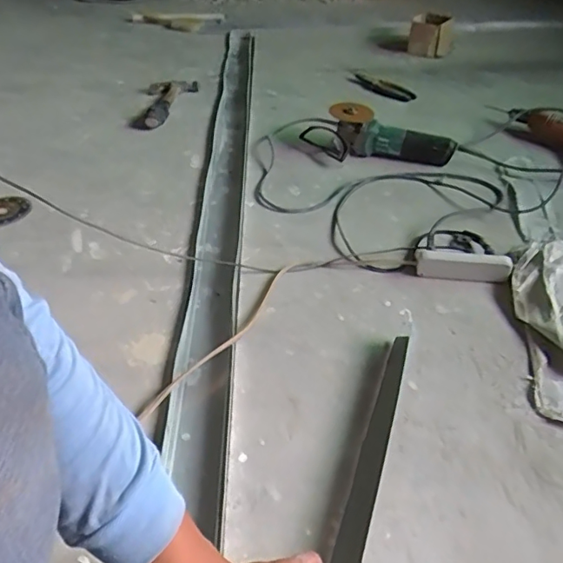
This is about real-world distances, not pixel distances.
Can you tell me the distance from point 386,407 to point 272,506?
196mm

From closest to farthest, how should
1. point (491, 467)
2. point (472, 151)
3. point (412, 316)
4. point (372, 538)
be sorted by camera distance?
point (372, 538), point (491, 467), point (412, 316), point (472, 151)

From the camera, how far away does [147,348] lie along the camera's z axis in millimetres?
781

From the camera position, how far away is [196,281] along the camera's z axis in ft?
2.963

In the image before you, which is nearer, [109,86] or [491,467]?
[491,467]

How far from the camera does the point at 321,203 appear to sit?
107.8 cm

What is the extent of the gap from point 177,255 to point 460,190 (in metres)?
0.593

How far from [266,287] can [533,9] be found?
187.5cm

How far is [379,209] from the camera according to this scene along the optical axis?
3.505 ft

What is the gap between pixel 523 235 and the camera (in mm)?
1001

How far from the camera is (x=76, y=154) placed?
4.154ft

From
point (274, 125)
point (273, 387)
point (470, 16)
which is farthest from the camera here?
point (470, 16)

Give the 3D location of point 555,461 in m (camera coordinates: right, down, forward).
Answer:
(0.328, 0.216, 0.641)

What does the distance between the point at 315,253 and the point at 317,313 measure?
0.480ft

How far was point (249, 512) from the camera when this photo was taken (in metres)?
0.596

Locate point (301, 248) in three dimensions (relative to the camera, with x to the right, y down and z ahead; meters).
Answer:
(0.037, -0.060, 0.961)

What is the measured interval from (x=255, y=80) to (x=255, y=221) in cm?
78.3

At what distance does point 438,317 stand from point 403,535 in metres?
0.344

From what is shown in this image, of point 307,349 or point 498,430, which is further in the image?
point 307,349

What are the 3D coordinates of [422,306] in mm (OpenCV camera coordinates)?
(220, 39, 835)

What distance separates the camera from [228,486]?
0.617m

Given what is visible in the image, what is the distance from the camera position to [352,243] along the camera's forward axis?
0.961 m

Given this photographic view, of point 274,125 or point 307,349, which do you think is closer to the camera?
point 307,349
